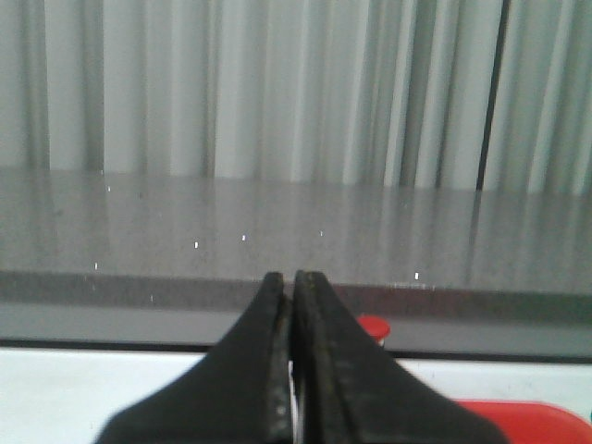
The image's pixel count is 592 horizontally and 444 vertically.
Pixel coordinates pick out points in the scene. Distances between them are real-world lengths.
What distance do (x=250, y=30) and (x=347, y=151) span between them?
0.366 metres

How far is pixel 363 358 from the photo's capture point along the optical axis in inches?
3.06

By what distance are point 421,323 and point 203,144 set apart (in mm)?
756

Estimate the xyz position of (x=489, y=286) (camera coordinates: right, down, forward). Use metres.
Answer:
(0.232, 0.102, 0.549)

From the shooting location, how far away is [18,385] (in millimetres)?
477

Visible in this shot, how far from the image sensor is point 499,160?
1.162 meters

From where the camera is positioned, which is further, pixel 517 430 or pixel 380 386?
pixel 517 430

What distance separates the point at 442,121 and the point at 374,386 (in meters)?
1.153

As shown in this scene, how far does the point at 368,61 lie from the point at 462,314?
0.714 meters

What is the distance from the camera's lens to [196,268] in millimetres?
559

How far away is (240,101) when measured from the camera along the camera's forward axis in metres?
1.089

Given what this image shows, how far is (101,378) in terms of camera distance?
1.631 feet

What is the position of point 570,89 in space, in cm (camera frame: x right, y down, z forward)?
(66.9, -27.4, 111.9)

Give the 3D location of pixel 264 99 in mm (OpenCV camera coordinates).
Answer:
(-81, -254, 1128)

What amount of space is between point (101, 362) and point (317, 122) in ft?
2.520

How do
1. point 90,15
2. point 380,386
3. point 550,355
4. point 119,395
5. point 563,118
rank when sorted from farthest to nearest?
1. point 563,118
2. point 90,15
3. point 550,355
4. point 119,395
5. point 380,386

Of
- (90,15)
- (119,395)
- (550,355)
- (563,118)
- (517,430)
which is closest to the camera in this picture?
(517,430)

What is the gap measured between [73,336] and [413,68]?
0.933m

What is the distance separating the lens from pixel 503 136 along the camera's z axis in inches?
45.10

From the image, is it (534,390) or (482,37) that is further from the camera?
(482,37)

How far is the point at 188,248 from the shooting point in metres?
0.630

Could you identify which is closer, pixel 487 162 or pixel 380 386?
pixel 380 386

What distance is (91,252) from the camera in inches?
23.68
